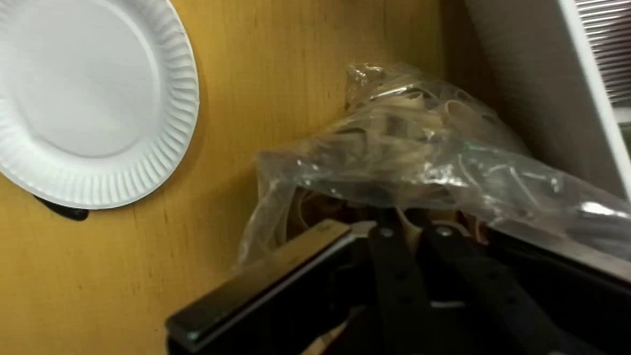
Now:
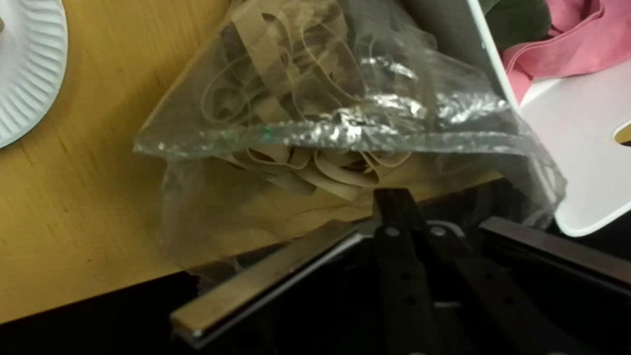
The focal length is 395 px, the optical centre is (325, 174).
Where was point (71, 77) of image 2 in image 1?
[189, 158]
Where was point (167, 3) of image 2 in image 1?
[287, 109]
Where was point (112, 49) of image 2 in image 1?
[229, 140]
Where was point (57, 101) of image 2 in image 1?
[172, 176]
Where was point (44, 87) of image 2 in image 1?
[165, 162]
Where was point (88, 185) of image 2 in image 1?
[174, 256]
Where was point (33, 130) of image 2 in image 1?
[147, 197]
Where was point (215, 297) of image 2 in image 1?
on the gripper
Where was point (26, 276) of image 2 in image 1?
[101, 325]
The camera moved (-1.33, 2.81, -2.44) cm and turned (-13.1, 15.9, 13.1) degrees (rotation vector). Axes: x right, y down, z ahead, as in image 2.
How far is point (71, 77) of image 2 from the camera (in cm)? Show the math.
In image 1: (189, 158)
Lens distortion: small
Corrected for the turn = (189, 158) rotated by (13.1, -15.9, -13.1) degrees = (32, 107)
Parallax in x = 32 − 71 = -39 px
Pixels from centre = 32 − 325 = -293 px
Depth = (focal length × move right − pixels from centre × move ahead) / parallax = (395 × (-1.33) − (-293) × (-2.44)) / (-39) = (-525.35 − 714.92) / (-39) = -1240.27 / (-39) = 31.8 cm
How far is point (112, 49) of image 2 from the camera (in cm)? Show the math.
In image 1: (229, 140)
Lens distortion: small
Corrected for the turn = (229, 140) rotated by (13.1, -15.9, -13.1) degrees = (76, 77)
Parallax in x = 76 − 112 = -36 px
Pixels from centre = 76 − 325 = -249 px
Depth = (focal length × move right − pixels from centre × move ahead) / parallax = (395 × (-1.33) − (-249) × (-2.44)) / (-36) = (-525.35 − 607.56) / (-36) = -1132.91 / (-36) = 31.5 cm
